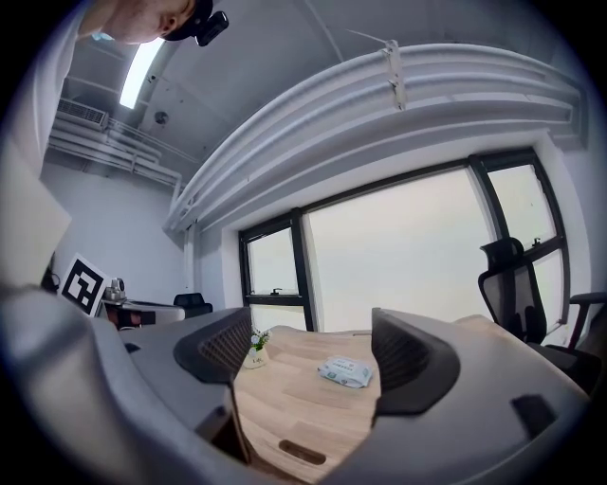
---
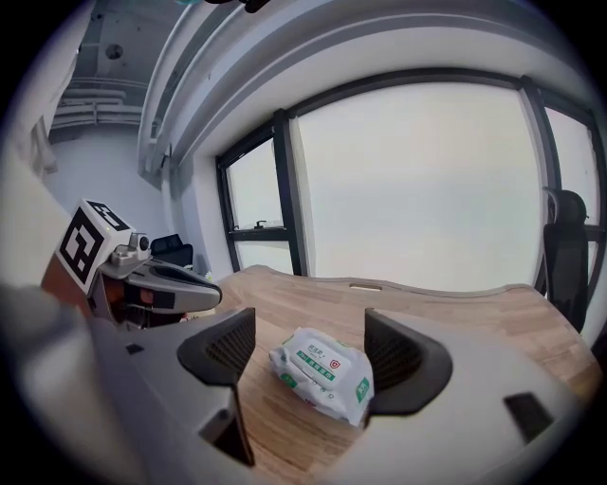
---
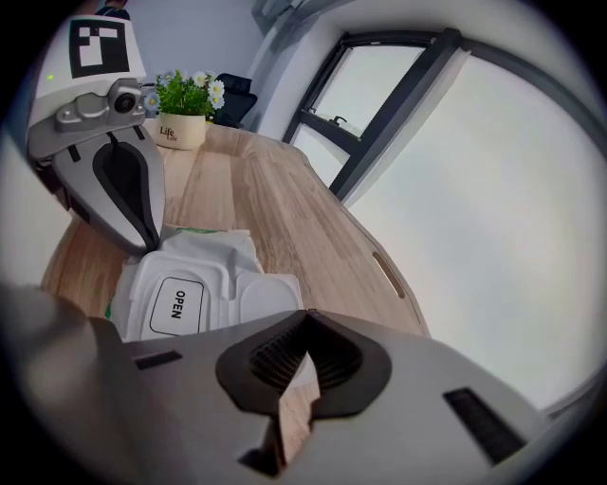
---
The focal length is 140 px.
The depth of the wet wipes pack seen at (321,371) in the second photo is 0.18 m.
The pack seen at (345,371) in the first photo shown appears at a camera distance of 0.38 m.
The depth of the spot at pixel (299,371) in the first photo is 0.46 m.
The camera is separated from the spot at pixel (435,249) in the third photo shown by 0.47 m.
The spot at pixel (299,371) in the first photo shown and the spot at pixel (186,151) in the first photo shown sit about 3.03 m from each other.
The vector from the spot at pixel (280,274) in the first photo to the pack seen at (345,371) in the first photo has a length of 1.19 m.
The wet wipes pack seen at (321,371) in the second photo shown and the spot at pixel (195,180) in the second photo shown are 1.65 m apart.
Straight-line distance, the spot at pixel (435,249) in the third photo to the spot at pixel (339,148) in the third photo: 0.74 m.
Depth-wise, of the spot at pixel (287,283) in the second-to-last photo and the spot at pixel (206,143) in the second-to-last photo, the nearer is the spot at pixel (287,283) in the second-to-last photo.
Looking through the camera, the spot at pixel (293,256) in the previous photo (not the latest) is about 0.99 m away.
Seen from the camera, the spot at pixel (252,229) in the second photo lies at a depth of 1.23 m.
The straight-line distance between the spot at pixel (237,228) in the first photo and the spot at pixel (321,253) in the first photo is 1.09 m.
